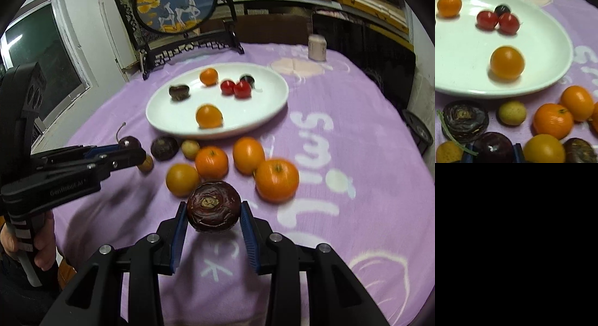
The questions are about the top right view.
From the image, the width of the small yellow fruit at (x=511, y=112) is estimated at 28 millimetres.
The straight-line distance between the dark cherry at (x=493, y=158) and the white oval plate at (x=462, y=80) is 106 millimetres.
Relative to the camera, the small yellow fruit at (x=511, y=112) sits at a depth of 160 millimetres.
